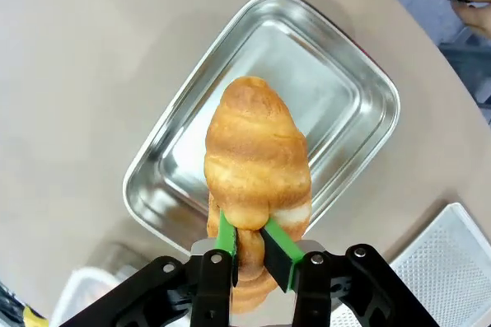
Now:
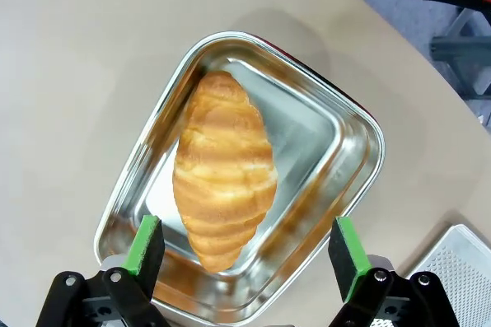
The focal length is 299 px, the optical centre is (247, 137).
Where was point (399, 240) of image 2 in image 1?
[401, 211]
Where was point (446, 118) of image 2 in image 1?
[451, 101]
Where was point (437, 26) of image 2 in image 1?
[445, 32]
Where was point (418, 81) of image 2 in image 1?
[428, 65]
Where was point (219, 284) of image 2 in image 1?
hidden
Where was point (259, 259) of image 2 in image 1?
hidden
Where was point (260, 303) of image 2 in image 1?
hidden
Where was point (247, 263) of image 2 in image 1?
hidden
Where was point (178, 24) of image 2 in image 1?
out of view
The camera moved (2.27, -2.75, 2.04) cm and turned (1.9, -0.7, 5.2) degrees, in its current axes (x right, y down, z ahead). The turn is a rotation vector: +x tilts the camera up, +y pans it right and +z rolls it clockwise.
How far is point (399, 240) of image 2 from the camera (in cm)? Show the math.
In image 1: (401, 211)
Lens distortion: too large to triangulate
Depth ≈ 24.0 cm
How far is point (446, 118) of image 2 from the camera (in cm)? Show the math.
In image 1: (451, 101)
Lens distortion: too large to triangulate
Depth ≈ 21.2 cm
